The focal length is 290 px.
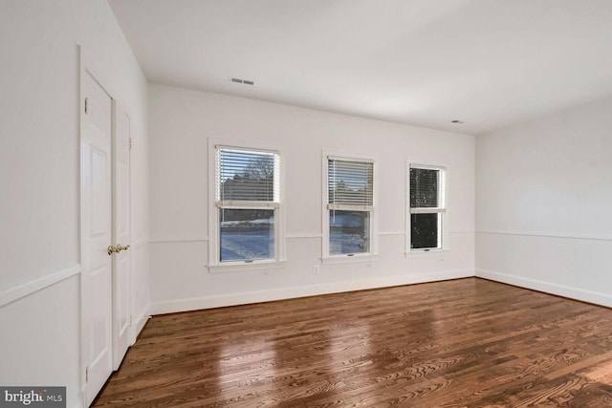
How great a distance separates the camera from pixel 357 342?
2.88 meters

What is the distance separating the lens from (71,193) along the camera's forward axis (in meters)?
1.62

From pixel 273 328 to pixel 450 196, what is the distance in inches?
171

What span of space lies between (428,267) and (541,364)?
3009 millimetres

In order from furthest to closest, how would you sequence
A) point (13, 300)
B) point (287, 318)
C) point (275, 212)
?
point (275, 212) → point (287, 318) → point (13, 300)

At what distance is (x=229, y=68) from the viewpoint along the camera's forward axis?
3217 millimetres

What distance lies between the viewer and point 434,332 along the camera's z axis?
3.13 metres

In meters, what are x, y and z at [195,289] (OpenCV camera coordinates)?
(-1.45, 1.13, 3.80)

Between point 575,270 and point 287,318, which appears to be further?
point 575,270

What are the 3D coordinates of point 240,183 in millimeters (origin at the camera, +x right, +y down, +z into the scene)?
(-916, -281, 4059)

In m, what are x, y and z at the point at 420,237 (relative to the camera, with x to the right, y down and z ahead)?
(2.15, 0.63, 5.46)

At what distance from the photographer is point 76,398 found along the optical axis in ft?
5.52

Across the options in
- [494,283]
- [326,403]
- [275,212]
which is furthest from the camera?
[494,283]

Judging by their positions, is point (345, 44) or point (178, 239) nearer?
point (345, 44)

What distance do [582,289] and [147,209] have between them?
6.20 meters

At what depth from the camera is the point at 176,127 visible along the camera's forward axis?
3740mm

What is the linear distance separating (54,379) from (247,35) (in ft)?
9.09

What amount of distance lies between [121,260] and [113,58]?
165 cm

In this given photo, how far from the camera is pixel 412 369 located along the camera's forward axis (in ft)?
7.82

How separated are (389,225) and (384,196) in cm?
51

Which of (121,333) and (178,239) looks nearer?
(121,333)

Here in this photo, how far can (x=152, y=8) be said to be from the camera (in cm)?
226

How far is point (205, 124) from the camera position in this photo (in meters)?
3.88
